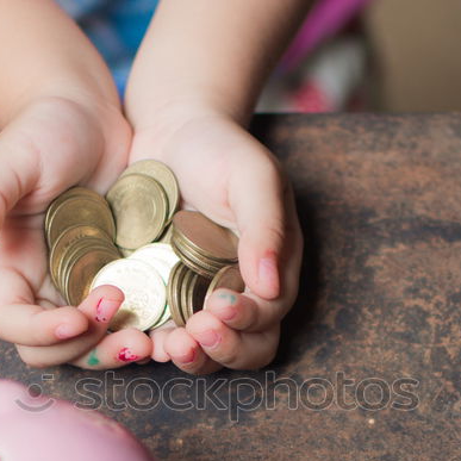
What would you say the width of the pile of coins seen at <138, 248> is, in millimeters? 59 mm.
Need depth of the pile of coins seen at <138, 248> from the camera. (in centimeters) 46.3 cm.
